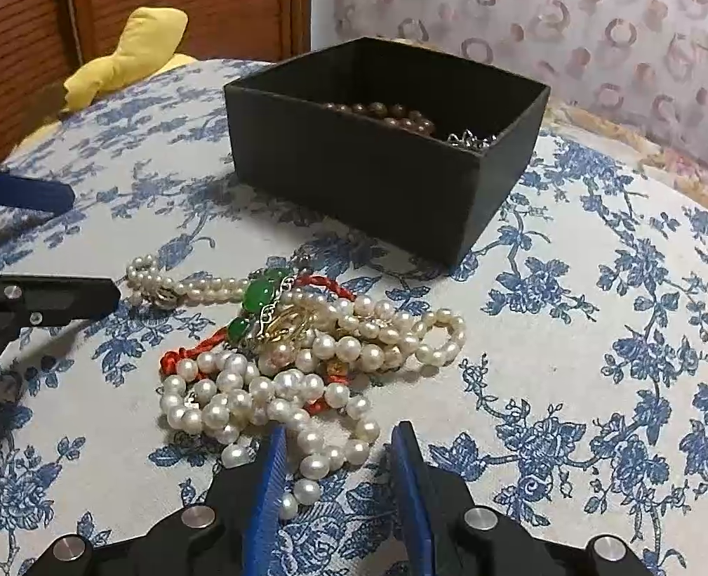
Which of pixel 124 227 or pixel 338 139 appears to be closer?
pixel 338 139

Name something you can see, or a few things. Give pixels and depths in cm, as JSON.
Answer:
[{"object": "black box", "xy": [377, 165], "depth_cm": 16.9}]

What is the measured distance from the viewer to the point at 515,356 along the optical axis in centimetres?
15.3

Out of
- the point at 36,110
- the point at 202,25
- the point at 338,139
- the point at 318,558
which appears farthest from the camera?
the point at 202,25

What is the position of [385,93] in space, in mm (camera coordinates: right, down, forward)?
(22, -133, 274)

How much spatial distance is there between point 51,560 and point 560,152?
336mm

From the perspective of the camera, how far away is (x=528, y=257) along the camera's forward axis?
19.3 centimetres

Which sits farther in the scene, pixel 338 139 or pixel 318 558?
pixel 338 139

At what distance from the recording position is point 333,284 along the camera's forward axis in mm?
167

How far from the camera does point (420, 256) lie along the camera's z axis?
186 millimetres

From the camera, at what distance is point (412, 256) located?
0.619 feet

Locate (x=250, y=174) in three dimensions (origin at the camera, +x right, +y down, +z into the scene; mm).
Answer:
(-53, -60, 217)

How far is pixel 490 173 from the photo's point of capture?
15.8cm

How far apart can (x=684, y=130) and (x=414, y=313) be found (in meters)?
2.142

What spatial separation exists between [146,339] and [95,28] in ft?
2.902

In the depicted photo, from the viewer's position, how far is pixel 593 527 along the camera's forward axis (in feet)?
0.348

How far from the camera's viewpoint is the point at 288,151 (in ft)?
0.628

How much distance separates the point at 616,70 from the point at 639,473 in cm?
207.7
